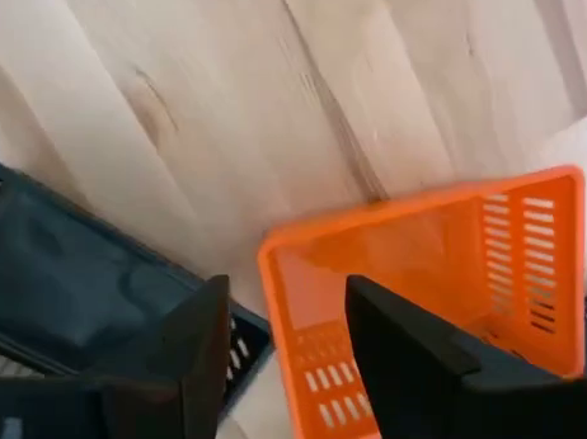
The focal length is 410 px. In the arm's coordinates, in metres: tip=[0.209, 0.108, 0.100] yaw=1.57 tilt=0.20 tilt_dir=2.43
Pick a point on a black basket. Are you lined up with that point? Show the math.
Black basket: pixel (5, 288)
Spot straight below the gripper: (248, 207)
Error right in the image ≈ -0.126 m
Error up in the image ≈ -0.039 m
Image right, in the arm's axes = (cos(yaw), sin(yaw)) = (cos(1.57), sin(1.57)) = (0.001, 1.000)
Image up, in the arm's axes = (-sin(yaw), cos(yaw)) = (-1.000, 0.001)
Move = error right * image right + error up * image up = -0.126 * (0.001, 1.000) + (-0.039) * (-1.000, 0.001) = (0.039, -0.126) m
Goal = tip + move = (0.209, 0.108) + (0.039, -0.126) = (0.248, -0.018) m
Length of the move = sqrt(0.039^2 + (-0.126)^2) = 0.132 m
Lined up (within 0.02 m)? 0.132 >= 0.02, so no
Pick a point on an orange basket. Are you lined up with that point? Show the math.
Orange basket: pixel (470, 246)
Spot straight below the gripper: (248, 207)
Error right in the image ≈ 0.132 m
Error up in the image ≈ -0.026 m
Image right, in the arm's axes = (cos(yaw), sin(yaw)) = (cos(1.57), sin(1.57)) = (0.001, 1.000)
Image up, in the arm's axes = (-sin(yaw), cos(yaw)) = (-1.000, 0.001)
Move = error right * image right + error up * image up = 0.132 * (0.001, 1.000) + (-0.026) * (-1.000, 0.001) = (0.026, 0.132) m
Goal = tip + move = (0.209, 0.108) + (0.026, 0.132) = (0.235, 0.240) m
Length of the move = sqrt(0.026^2 + 0.132^2) = 0.135 m
Lined up (within 0.02 m)? 0.135 >= 0.02, so no
